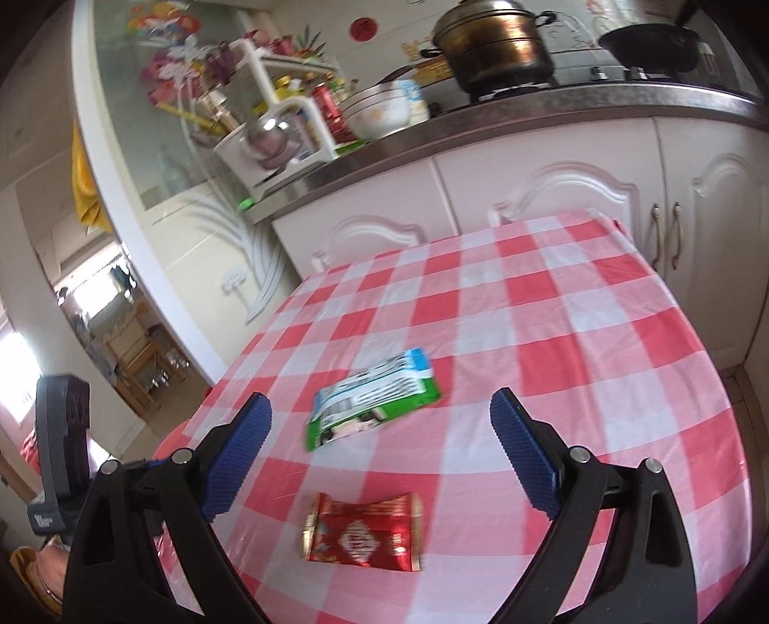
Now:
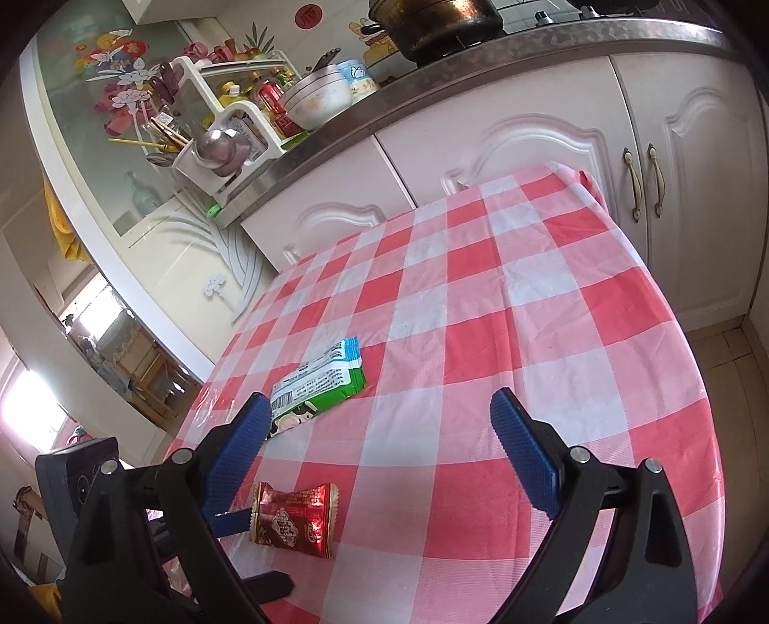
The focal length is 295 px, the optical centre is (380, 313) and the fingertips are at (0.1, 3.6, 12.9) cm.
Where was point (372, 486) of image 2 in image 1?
[459, 494]
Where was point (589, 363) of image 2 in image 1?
[644, 381]
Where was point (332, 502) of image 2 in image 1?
[416, 512]
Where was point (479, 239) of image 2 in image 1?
[534, 271]
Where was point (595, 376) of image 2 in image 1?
[650, 391]
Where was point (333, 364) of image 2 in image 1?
[402, 372]
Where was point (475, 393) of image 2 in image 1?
[553, 405]
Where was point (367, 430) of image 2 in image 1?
[446, 439]
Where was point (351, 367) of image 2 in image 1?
[423, 377]
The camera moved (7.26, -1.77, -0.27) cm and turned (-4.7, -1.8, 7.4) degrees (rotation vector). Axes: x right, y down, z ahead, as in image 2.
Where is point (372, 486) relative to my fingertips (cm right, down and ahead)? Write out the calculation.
In image 1: (459, 494)
Lens distortion: too large to triangulate
Depth by eye ≈ 16.3 cm
Right of the camera ≈ -0.5 cm
Down from the camera ≈ 11.0 cm
From the fingertips = (right, down, depth) - fingertips = (-0.5, 11.0, 16.3) - (0.1, 3.6, 12.9) = (-0.6, 7.4, 3.4) cm
Between the fingers? no
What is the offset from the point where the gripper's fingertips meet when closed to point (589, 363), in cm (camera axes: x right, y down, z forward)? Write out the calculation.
In image 1: (644, 381)
Lens distortion: too large to triangulate
Depth by eye ≈ 14.1 cm
Right of the camera ≈ 12.3 cm
Down from the camera ≈ 3.0 cm
From the fingertips = (right, down, depth) - fingertips = (12.3, 3.0, 14.1) - (0.1, 3.6, 12.9) = (12.2, -0.6, 1.2) cm
Between the fingers? no
